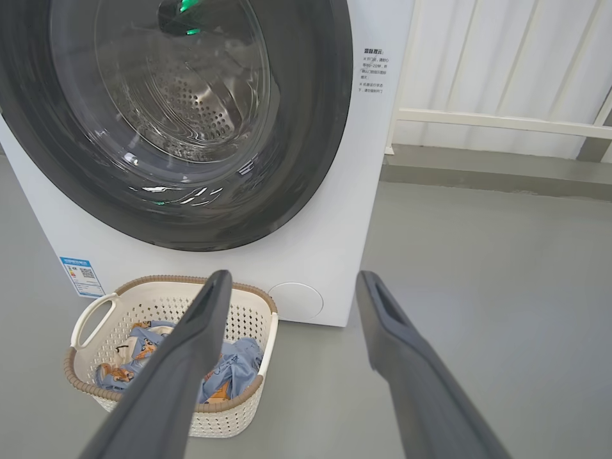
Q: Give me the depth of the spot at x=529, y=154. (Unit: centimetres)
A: 138.3 centimetres
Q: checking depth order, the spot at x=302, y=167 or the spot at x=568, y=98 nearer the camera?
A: the spot at x=302, y=167
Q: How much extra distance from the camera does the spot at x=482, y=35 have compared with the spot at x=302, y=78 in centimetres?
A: 74.4 centimetres
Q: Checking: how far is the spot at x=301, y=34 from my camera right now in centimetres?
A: 31.5 centimetres
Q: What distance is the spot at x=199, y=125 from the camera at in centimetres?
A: 45.2 centimetres
